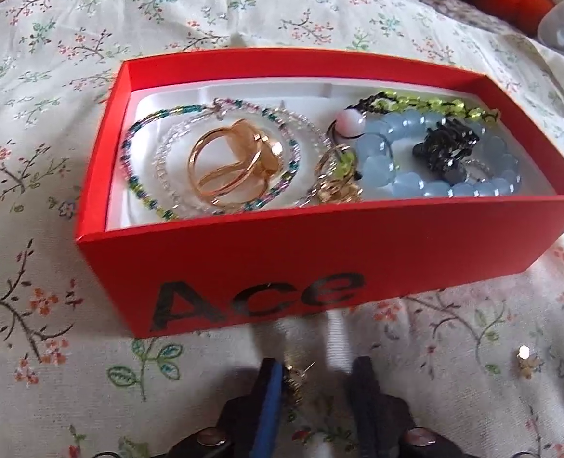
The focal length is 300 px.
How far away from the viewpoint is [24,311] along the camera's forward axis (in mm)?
104

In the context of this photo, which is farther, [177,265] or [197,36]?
[197,36]

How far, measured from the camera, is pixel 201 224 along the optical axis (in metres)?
0.08

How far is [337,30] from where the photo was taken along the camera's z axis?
33.9 centimetres

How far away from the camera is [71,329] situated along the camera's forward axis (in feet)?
0.35

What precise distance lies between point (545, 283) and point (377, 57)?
0.14m

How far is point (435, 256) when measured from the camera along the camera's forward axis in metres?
0.11

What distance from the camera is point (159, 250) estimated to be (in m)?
0.08

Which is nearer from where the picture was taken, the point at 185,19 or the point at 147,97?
the point at 147,97

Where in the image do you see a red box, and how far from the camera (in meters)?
(269,262), 0.093 meters

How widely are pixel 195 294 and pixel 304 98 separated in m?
0.10

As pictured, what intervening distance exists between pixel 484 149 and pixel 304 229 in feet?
0.35

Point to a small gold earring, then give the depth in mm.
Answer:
(295, 380), 111 mm

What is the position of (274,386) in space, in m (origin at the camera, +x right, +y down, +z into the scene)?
(-0.003, 0.046, 0.097)

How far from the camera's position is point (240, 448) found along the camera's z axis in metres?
0.07

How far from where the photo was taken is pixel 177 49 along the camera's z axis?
0.29 metres

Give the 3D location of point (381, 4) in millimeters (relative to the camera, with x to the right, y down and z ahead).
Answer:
(112, -284, 362)

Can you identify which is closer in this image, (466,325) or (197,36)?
(466,325)

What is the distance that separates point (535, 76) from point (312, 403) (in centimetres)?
52.6
